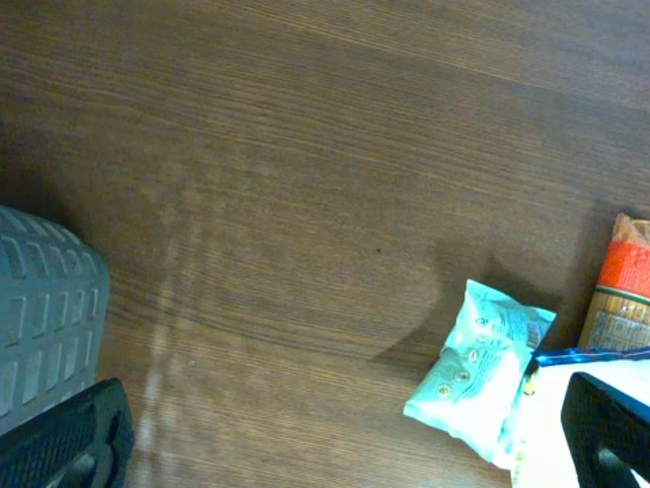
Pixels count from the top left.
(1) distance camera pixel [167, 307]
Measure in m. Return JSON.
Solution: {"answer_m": 0.375}
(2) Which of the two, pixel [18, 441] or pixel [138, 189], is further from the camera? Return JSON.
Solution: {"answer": "pixel [138, 189]"}
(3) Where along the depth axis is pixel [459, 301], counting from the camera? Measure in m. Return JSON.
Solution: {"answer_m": 0.375}
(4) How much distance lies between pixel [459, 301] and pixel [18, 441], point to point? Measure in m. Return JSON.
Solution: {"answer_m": 0.347}
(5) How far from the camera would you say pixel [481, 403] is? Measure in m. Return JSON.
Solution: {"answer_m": 0.329}
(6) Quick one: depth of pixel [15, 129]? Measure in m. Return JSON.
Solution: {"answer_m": 0.385}
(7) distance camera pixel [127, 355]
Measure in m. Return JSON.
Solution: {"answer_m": 0.372}
